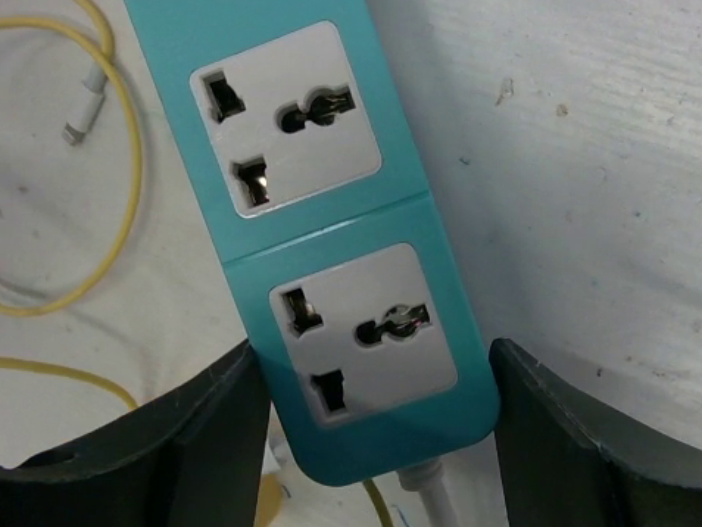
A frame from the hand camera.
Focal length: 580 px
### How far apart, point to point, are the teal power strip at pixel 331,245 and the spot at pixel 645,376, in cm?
Roughly 8.8 centimetres in a straight line.

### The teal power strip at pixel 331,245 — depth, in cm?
Depth: 12.4 centimetres.

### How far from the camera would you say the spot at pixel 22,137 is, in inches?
The spot at pixel 22,137 sits about 8.2 inches away.

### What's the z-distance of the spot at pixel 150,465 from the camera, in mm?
Estimated at 72 millimetres.

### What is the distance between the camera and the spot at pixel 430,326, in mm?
About 123 millimetres.

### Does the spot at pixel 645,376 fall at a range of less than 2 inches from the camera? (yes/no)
No

